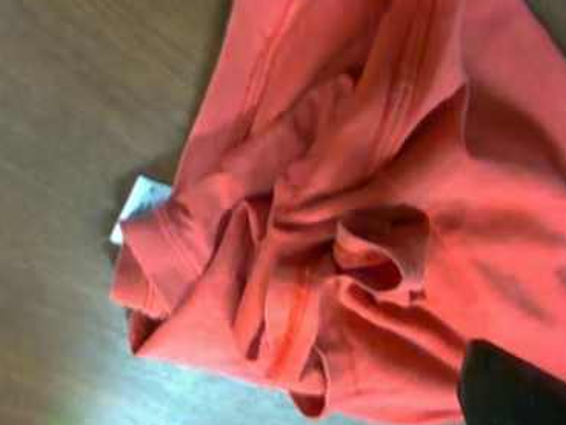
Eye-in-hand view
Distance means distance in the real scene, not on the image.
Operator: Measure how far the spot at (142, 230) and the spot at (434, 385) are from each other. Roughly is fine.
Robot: 165 millimetres
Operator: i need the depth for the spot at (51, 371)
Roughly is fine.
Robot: 237 millimetres
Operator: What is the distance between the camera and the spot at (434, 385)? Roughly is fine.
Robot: 259 millimetres
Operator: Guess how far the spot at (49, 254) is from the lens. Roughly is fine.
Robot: 204 millimetres
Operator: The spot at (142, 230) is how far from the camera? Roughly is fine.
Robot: 189 millimetres
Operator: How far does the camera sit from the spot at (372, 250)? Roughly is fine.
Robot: 168 millimetres
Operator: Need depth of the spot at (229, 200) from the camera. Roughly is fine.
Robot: 195 millimetres
